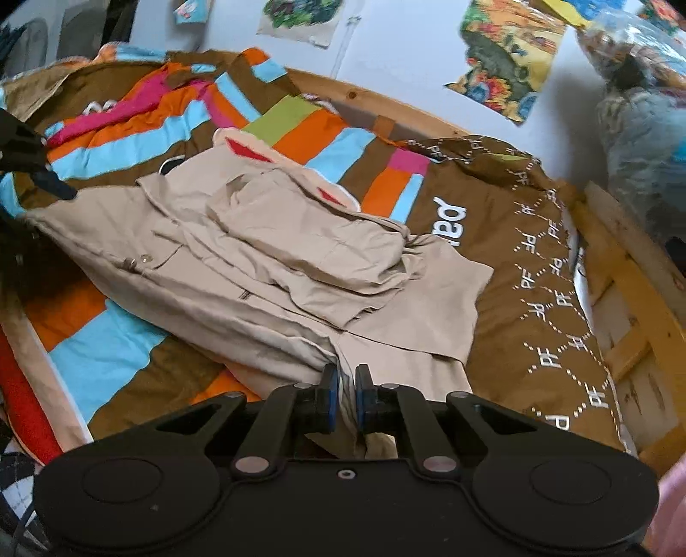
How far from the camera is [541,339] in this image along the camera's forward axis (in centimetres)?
35.2

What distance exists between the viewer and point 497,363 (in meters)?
0.335

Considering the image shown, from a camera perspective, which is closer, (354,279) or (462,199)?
(354,279)

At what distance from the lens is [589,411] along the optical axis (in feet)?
0.802

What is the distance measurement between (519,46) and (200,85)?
0.798 meters

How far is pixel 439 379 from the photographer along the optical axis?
303 millimetres

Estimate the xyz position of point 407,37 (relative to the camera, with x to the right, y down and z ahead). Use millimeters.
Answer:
(154, -695, 647)

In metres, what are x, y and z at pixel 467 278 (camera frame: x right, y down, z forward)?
(0.171, -0.026, 0.450)

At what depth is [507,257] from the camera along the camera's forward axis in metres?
0.510

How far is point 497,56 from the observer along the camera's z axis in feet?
1.968

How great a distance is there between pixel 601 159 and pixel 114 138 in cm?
114.4

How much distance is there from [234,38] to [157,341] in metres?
1.029

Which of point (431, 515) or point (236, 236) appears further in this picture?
point (236, 236)

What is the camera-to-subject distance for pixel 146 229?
355 mm

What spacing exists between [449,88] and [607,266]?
1.958 feet

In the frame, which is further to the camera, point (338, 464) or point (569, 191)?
point (569, 191)

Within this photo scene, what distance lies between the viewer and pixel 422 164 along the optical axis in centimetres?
69.9

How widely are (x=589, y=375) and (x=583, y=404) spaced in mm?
56

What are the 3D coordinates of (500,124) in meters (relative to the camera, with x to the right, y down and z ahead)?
(0.407, -0.464, 0.708)

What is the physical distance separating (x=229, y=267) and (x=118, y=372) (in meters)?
0.186

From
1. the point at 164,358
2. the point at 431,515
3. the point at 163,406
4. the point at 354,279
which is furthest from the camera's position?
the point at 354,279

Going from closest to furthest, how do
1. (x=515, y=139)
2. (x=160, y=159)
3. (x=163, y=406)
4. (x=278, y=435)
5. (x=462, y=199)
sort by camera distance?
(x=278, y=435)
(x=163, y=406)
(x=160, y=159)
(x=462, y=199)
(x=515, y=139)

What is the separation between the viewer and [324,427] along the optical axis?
9.6 centimetres
